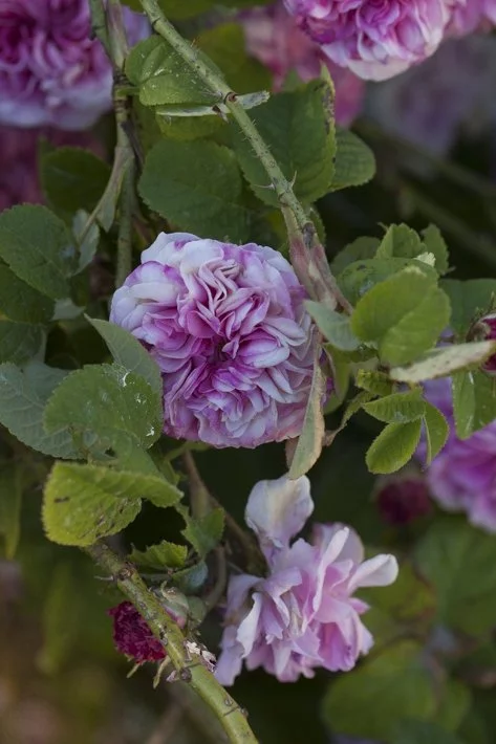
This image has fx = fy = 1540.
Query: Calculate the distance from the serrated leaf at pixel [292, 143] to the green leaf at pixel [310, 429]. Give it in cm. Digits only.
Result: 13.1
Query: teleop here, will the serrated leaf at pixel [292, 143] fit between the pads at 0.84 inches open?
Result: no
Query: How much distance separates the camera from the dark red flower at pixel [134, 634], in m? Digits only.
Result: 0.476
